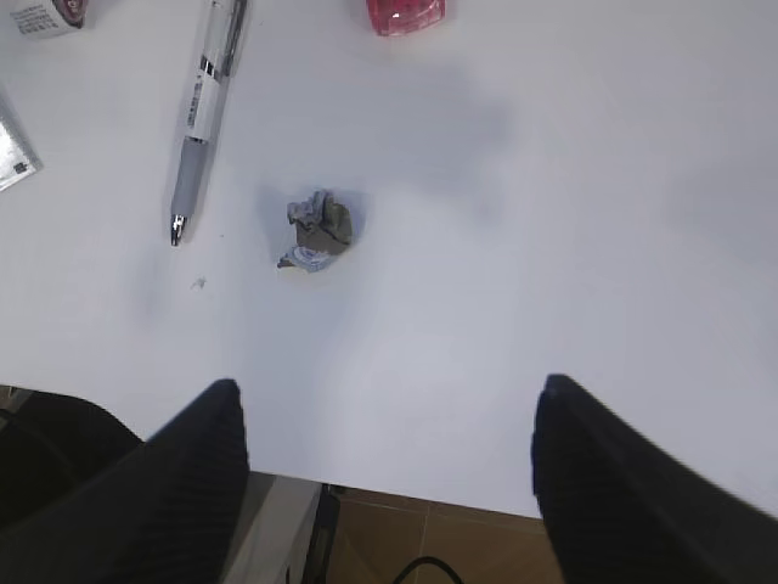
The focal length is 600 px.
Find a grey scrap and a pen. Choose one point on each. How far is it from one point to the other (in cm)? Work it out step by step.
Grey scrap: pixel (320, 219), depth: about 29.3 cm
Pen: pixel (203, 110), depth: about 30.2 cm
Difference in the image plane: about 8.1 cm
Depth difference = 30.2 - 29.3 = 0.9 cm
Distance = sqrt(difference in the image plane^2 + depth difference^2) = sqrt(8.1^2 + 0.9^2) = 8.1 cm
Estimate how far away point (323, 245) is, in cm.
29.5
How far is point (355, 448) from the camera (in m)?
0.33
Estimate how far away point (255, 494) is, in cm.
68.0
